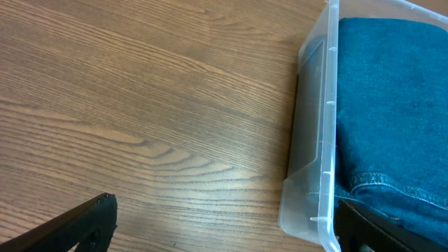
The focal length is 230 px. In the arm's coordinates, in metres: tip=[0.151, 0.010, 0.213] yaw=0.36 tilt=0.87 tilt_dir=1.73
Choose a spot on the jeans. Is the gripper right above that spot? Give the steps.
Jeans: pixel (392, 98)
Spot straight below the gripper: (184, 215)
Gap right in the picture ≈ 0.247 m
Gap up in the picture ≈ 0.141 m
Picture right, in the arm's axes = (cos(yaw), sin(yaw)) = (cos(0.36), sin(0.36)) = (0.936, 0.352)
Picture up, in the arm's axes = (-sin(yaw), cos(yaw)) = (-0.352, 0.936)
Move = gap right * picture right + gap up * picture up = 0.247 * (0.936, 0.352) + 0.141 * (-0.352, 0.936) = (0.182, 0.219) m
Goal = tip + move = (0.151, 0.010) + (0.182, 0.219) = (0.333, 0.229) m
Length of the move = sqrt(0.182^2 + 0.219^2) = 0.285 m
Lined up (within 0.02 m)? 0.285 >= 0.02, so no
